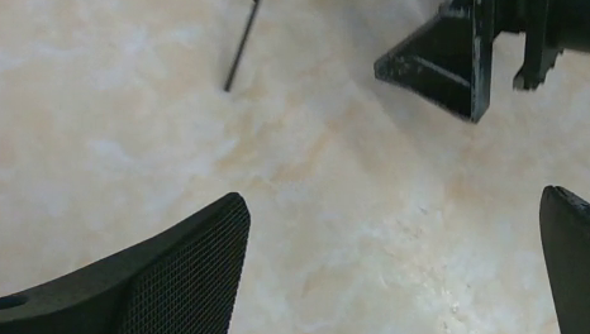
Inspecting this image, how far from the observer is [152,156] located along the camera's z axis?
1.138 ft

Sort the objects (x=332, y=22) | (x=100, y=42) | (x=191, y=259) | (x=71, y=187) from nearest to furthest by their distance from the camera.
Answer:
(x=191, y=259), (x=71, y=187), (x=100, y=42), (x=332, y=22)

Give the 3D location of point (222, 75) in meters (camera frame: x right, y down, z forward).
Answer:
(-0.046, -0.060, 0.368)

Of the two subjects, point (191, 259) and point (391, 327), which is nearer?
point (191, 259)

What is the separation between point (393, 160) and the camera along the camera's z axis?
0.371 meters

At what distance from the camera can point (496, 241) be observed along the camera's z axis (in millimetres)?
366

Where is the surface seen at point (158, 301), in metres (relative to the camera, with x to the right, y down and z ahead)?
(-0.022, 0.022, 0.099)

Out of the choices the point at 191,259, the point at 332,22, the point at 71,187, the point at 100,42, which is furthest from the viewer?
the point at 332,22

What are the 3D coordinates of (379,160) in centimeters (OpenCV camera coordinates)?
(5.8, -0.5, 36.9)

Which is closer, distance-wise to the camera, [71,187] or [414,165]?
[71,187]

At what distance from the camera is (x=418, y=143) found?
0.376 m

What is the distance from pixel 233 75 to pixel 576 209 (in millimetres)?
276

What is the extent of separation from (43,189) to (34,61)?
78mm

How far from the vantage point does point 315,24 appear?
38.8cm

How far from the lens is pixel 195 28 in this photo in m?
0.373

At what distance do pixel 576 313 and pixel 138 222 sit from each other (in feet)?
0.880

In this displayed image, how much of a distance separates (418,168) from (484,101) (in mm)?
92

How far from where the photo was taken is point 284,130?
1.193 feet

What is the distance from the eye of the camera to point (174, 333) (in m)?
0.105

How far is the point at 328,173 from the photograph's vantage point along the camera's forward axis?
361 mm

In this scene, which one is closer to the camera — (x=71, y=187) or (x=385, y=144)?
(x=71, y=187)

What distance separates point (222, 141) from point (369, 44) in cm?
12.6
